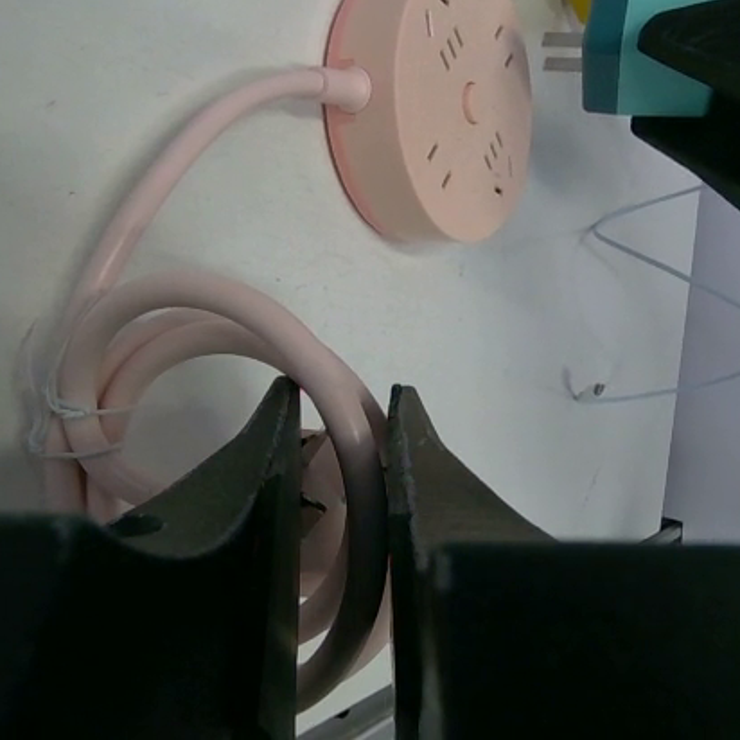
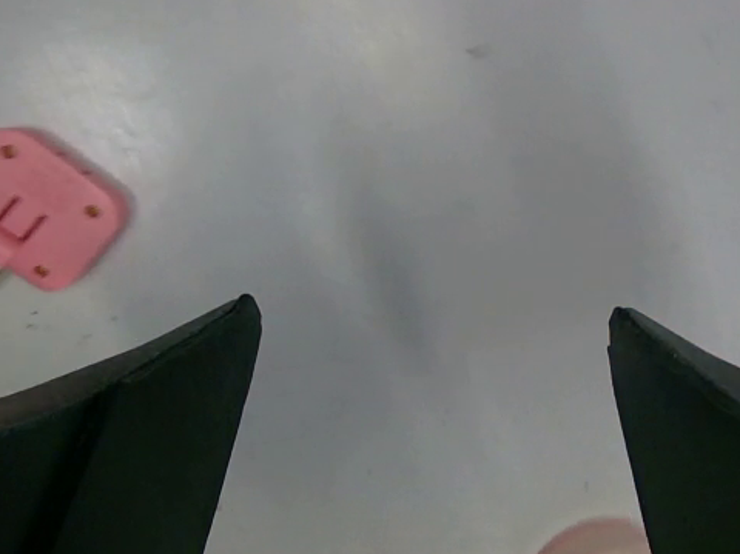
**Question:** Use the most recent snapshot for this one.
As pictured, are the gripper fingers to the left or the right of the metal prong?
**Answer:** right

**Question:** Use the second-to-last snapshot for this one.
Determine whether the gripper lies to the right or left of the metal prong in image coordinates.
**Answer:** left

